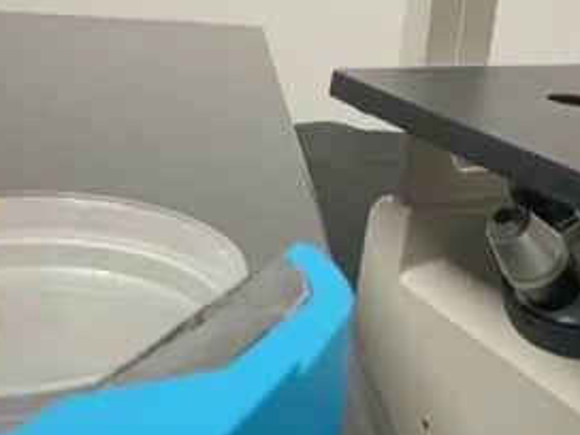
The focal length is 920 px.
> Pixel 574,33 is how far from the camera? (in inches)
39.8
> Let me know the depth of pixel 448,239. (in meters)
0.406
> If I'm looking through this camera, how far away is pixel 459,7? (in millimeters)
426
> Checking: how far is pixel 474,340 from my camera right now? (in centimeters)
36.6
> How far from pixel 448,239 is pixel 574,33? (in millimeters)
684
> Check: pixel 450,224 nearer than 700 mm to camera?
Yes.
